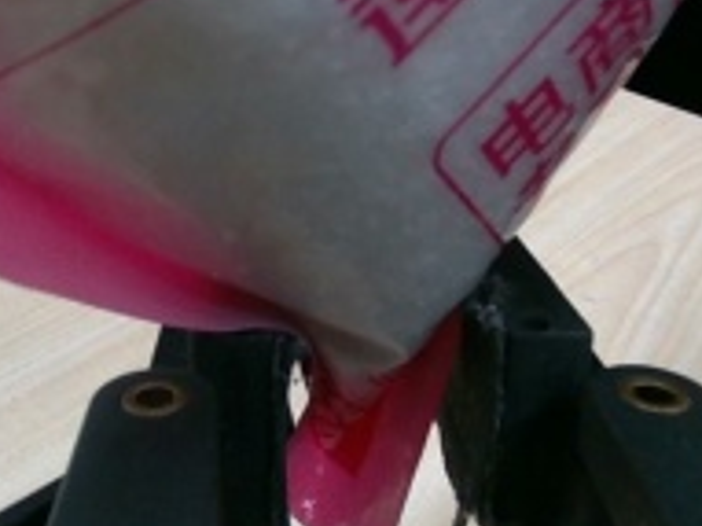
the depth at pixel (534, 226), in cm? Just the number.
23.8

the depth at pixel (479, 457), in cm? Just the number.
8.3

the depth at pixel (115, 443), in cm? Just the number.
6.5

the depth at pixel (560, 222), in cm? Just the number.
24.4

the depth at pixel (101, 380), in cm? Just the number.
16.8

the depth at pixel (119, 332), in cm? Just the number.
18.0

